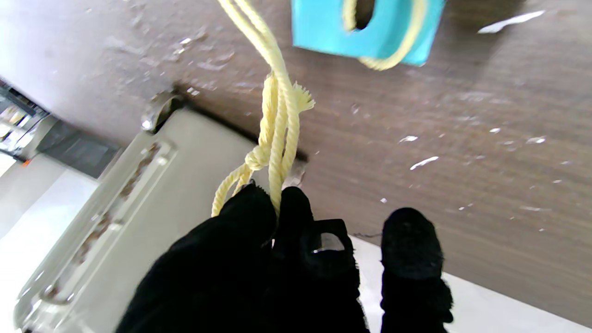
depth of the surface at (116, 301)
8.1in

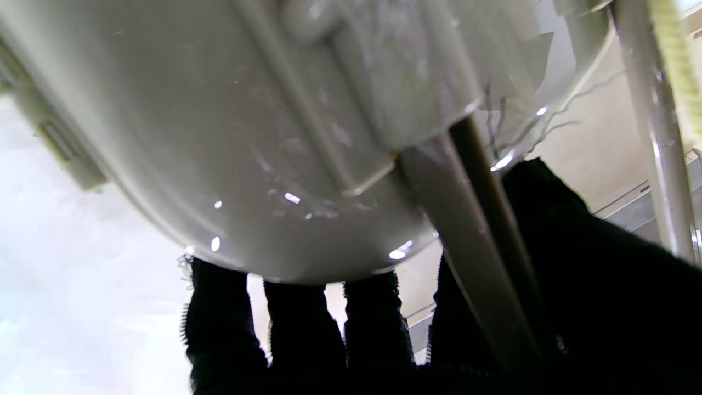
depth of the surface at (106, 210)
14.1in

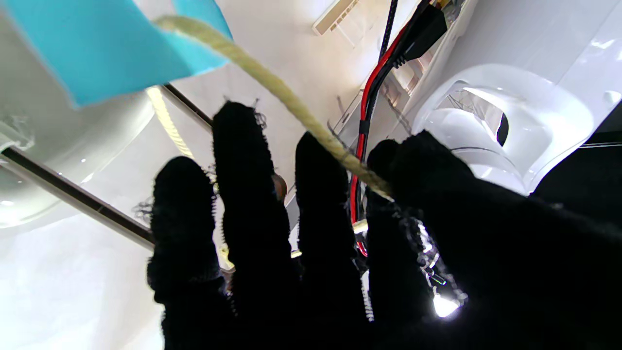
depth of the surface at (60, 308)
15.4in

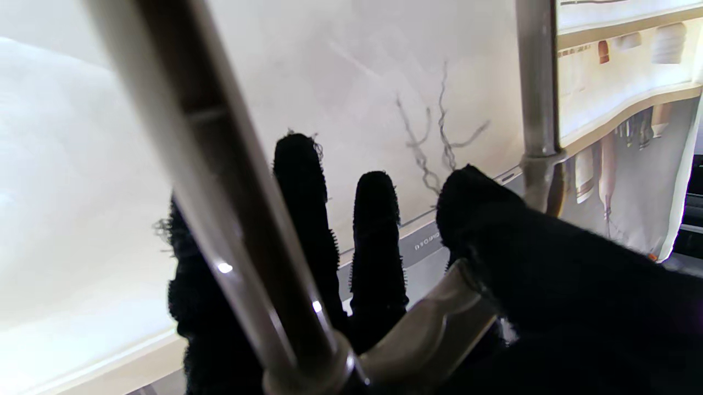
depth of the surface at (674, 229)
35.3in

